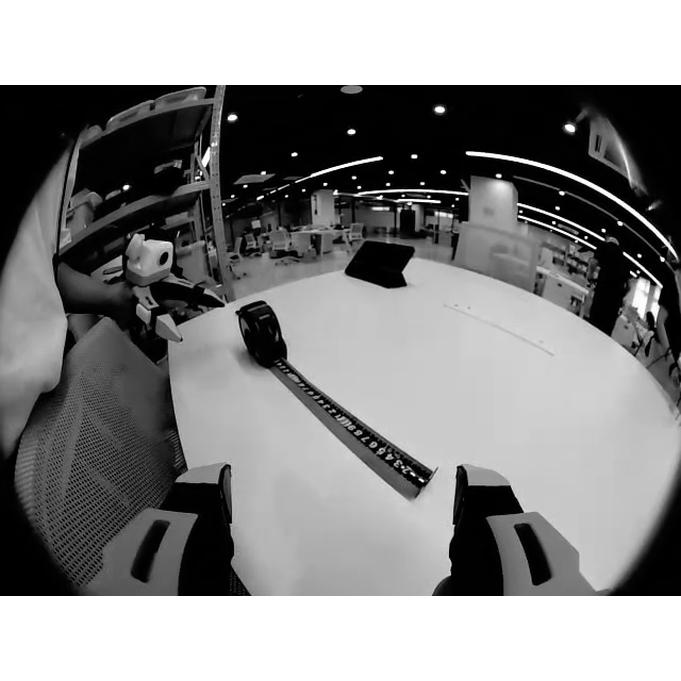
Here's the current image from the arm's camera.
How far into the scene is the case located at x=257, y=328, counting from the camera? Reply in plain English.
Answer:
Somewhere near 29 cm.
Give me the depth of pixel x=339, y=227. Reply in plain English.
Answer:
506 cm from the camera.
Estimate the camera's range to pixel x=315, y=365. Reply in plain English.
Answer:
I'd say 31 cm.
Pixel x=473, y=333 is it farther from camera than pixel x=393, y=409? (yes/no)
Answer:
Yes.
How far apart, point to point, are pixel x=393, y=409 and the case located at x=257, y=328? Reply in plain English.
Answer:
~21 cm
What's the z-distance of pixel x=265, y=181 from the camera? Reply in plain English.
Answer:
The camera is 404 cm from pixel x=265, y=181.
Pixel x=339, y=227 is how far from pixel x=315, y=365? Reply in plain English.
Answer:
That's roughly 574 cm.
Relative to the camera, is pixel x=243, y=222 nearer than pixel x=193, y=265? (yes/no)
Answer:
No.
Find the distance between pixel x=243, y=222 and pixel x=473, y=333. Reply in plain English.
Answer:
Around 622 cm, point to point.
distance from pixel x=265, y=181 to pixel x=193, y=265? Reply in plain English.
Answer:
They're about 502 cm apart.
